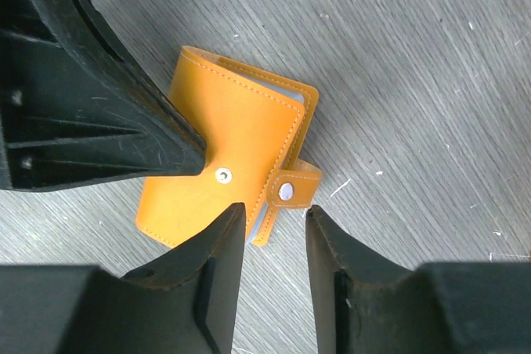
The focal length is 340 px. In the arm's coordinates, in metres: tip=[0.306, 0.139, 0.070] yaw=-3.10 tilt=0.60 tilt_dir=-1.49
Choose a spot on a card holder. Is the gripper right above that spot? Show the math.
Card holder: at (248, 107)
Going straight down, the gripper lands at: (275, 194)
Error right in the image ≈ -0.013 m
Error up in the image ≈ 0.043 m
Image right, in the arm's axes = (cos(yaw), sin(yaw)) = (cos(-3.10), sin(-3.10)) = (-0.999, -0.042)
Image up, in the arm's axes = (-sin(yaw), cos(yaw)) = (0.042, -0.999)
Move = error right × image right + error up × image up = -0.013 × (-0.999, -0.042) + 0.043 × (0.042, -0.999) = (0.015, -0.042) m
Target = tip + move = (0.306, 0.139) + (0.015, -0.042) = (0.321, 0.097) m
Distance to move = √(0.015² + (-0.042)²) = 0.045 m
Lined up (within 0.02 m)? 0.045 ≥ 0.02, so no
